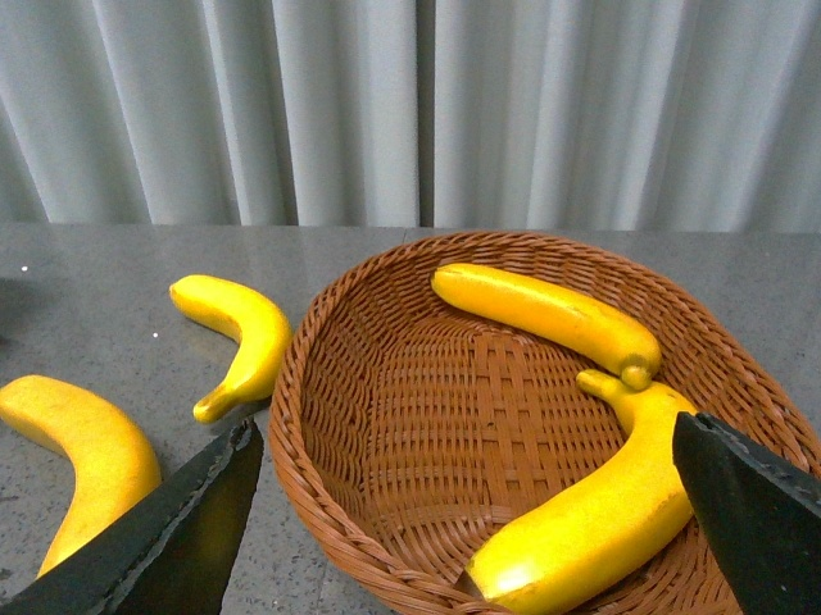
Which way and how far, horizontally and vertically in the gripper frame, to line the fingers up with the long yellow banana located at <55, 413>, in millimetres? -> Move 211 mm to the left and 124 mm down.
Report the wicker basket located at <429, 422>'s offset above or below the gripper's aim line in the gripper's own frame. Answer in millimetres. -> The gripper's vertical error to the wicker basket located at <429, 422>, expressed in its own frame, is 144 mm down.
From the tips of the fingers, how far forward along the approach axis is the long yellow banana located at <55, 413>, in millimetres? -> 145 mm.
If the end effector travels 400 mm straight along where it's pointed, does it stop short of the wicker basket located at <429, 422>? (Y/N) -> N
